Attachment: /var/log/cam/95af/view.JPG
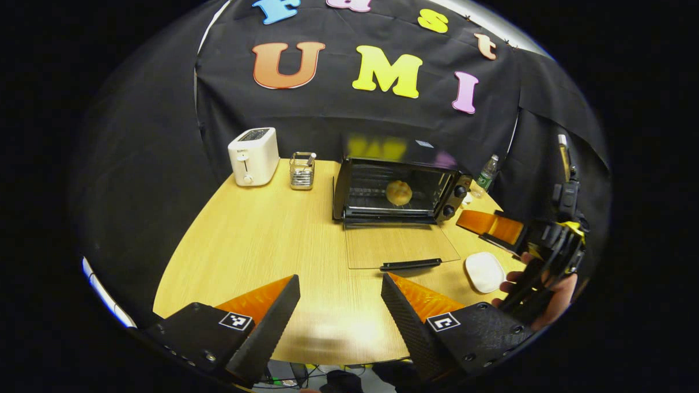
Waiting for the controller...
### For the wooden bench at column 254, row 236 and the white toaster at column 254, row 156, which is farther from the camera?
white toaster

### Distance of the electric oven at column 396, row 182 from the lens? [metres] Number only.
0.446

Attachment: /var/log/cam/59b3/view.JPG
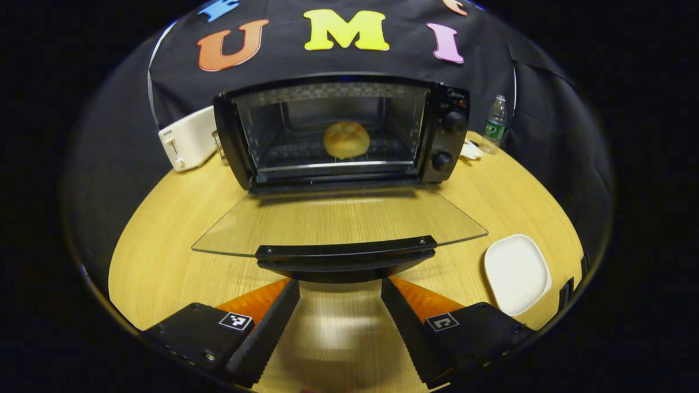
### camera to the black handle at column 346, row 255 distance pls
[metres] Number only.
0.108

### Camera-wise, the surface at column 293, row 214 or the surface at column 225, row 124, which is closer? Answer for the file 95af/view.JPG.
surface at column 293, row 214

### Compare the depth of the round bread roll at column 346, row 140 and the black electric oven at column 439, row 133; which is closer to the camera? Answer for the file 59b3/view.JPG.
black electric oven

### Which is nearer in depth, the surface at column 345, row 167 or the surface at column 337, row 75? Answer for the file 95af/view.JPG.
surface at column 345, row 167

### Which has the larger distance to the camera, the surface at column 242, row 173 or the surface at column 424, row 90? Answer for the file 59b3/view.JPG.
surface at column 242, row 173

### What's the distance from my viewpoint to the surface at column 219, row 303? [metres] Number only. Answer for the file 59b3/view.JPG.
0.129

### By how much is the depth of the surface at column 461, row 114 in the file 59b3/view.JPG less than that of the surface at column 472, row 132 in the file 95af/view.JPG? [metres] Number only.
0.586

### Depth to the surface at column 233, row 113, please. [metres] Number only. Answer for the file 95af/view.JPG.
0.574

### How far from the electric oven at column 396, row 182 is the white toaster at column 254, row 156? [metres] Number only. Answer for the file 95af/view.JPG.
0.387

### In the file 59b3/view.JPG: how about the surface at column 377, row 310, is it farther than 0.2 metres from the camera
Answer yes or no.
No

